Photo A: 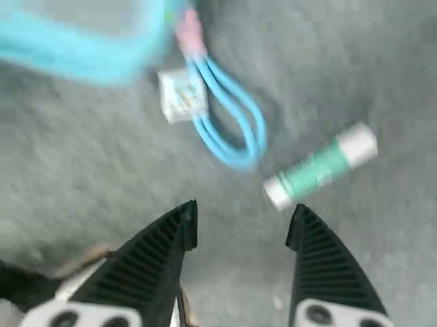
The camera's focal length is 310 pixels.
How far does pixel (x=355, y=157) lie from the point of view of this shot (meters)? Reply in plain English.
Seen from the camera, pixel (x=355, y=157) lies at a depth of 0.226 m.
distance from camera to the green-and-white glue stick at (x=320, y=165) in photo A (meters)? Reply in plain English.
The green-and-white glue stick at (x=320, y=165) in photo A lies at roughly 0.232 m from the camera.
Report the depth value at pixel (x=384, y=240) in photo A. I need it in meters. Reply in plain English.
The estimated depth of pixel (x=384, y=240) in photo A from the camera is 0.259 m.
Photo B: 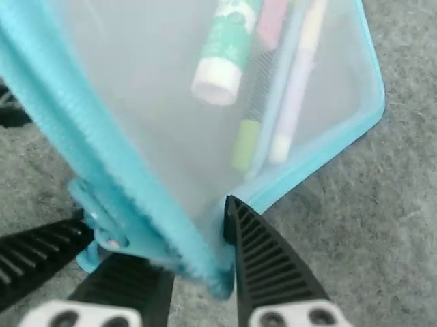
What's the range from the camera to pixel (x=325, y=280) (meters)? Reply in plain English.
Measured from the camera, pixel (x=325, y=280) is 0.202 m away.
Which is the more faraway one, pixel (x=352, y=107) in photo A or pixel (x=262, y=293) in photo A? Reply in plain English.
In terms of distance to the camera, between pixel (x=352, y=107) in photo A and pixel (x=262, y=293) in photo A the larger belongs to pixel (x=262, y=293) in photo A.
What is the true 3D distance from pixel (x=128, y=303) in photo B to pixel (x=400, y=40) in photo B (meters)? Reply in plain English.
The straight-line distance between pixel (x=128, y=303) in photo B and pixel (x=400, y=40) in photo B is 0.248 m.
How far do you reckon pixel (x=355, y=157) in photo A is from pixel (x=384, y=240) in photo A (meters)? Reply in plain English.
In the real scene, pixel (x=355, y=157) in photo A and pixel (x=384, y=240) in photo A are separated by 0.085 m, point to point.
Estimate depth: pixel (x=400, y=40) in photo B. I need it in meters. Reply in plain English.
The picture puts pixel (x=400, y=40) in photo B at a depth of 0.227 m.
